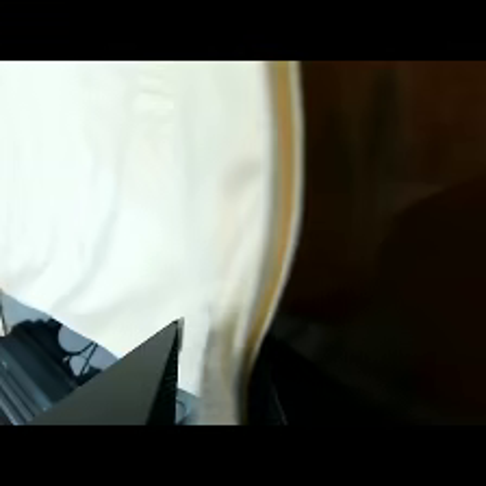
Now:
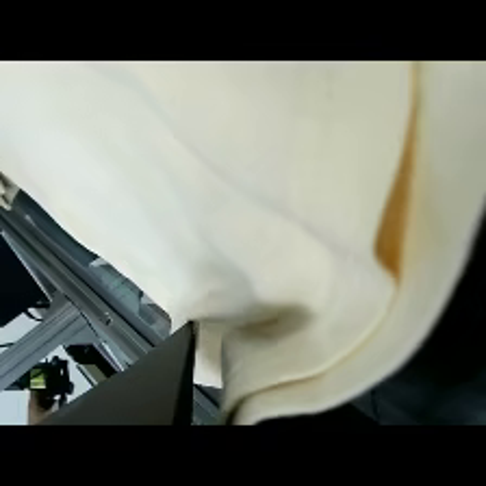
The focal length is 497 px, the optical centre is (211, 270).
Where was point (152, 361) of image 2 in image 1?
on the gripper
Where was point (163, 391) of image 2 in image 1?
on the gripper
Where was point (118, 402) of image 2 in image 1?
on the gripper
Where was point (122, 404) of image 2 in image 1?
on the gripper
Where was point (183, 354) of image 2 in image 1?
on the gripper
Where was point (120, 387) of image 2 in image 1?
on the gripper
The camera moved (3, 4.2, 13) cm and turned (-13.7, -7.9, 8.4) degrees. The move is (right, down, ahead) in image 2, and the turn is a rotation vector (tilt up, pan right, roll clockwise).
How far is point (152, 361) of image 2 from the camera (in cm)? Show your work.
Same point in image 1: it moves with the camera, so can't triangulate
Depth: about 13.1 cm
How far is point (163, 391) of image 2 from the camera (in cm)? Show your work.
Same point in image 1: it moves with the camera, so can't triangulate
Depth: about 11.4 cm
